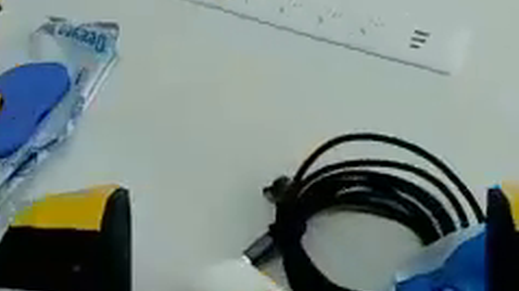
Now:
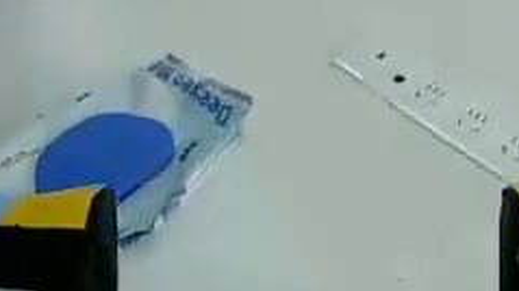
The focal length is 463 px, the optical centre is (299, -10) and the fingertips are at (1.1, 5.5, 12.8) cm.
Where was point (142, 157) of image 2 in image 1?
[48, 89]
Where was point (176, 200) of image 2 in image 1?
[80, 107]
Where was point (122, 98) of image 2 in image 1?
[23, 55]
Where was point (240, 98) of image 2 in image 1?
[109, 27]
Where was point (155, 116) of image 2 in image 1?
[50, 59]
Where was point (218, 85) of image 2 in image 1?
[91, 24]
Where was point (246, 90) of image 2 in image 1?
[111, 21]
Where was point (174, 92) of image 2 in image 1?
[60, 39]
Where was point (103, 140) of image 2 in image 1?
[15, 87]
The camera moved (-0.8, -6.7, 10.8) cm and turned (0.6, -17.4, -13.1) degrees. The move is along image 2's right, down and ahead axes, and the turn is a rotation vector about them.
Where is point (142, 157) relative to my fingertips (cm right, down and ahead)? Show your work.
In image 1: (48, 89)
Lens distortion: too large to triangulate
Depth by eye ≈ 29.1 cm
Right of the camera ≈ -10.9 cm
Down from the camera ≈ 11.5 cm
Offset = (right, down, depth) - fingertips = (-10.9, 11.5, 29.1) - (1.1, 5.5, 12.8) = (-12.0, 6.0, 16.3) cm
Would the fingertips close on that exact spot? no
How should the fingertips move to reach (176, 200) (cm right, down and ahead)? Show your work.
In image 1: (80, 107)
Lens distortion: too large to triangulate
Depth by eye ≈ 26.4 cm
Right of the camera ≈ -7.8 cm
Down from the camera ≈ 13.3 cm
Offset = (right, down, depth) - fingertips = (-7.8, 13.3, 26.4) - (1.1, 5.5, 12.8) = (-8.9, 7.8, 13.6) cm
Would the fingertips close on that exact spot? no
